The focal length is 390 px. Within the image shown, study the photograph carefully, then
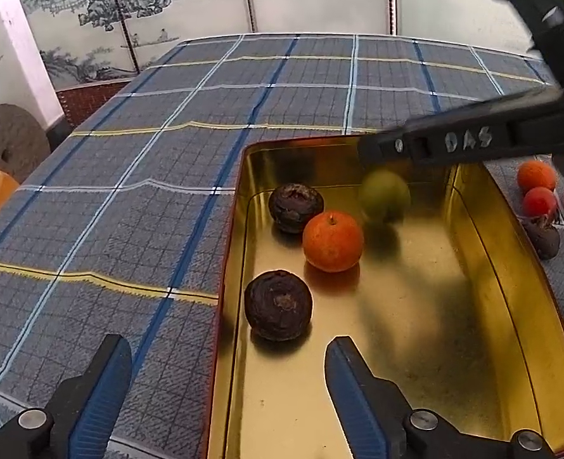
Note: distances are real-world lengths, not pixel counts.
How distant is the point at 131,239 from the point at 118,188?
3.19 inches

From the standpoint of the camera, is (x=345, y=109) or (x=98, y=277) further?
(x=345, y=109)

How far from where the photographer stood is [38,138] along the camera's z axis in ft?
4.698

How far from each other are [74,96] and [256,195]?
62.51 inches

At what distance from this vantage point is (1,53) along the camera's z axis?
4.026 feet

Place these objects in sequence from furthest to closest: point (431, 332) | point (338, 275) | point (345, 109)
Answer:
point (345, 109) > point (338, 275) > point (431, 332)

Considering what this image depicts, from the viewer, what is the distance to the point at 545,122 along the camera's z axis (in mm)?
108

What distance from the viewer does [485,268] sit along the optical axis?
244mm

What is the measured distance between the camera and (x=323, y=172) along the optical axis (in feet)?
0.988

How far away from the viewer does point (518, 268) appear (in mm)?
208

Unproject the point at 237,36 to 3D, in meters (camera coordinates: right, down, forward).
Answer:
(-0.073, -0.362, 0.666)

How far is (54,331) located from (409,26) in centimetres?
100.1

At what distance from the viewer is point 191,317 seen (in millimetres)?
237

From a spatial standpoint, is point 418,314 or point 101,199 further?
point 101,199

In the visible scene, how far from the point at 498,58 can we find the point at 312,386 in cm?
61.3

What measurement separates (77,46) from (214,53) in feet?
3.567

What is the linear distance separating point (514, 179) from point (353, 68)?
0.280m

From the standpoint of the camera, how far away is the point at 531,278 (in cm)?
19.0

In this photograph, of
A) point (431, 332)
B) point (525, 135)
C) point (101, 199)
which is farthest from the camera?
point (101, 199)

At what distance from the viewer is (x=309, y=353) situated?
0.702 feet

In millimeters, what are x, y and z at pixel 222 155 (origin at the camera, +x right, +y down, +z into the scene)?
(-56, -71, 368)

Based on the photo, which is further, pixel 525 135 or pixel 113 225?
pixel 113 225

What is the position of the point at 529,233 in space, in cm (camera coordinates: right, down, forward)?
(18.3, 0.2, 24.5)
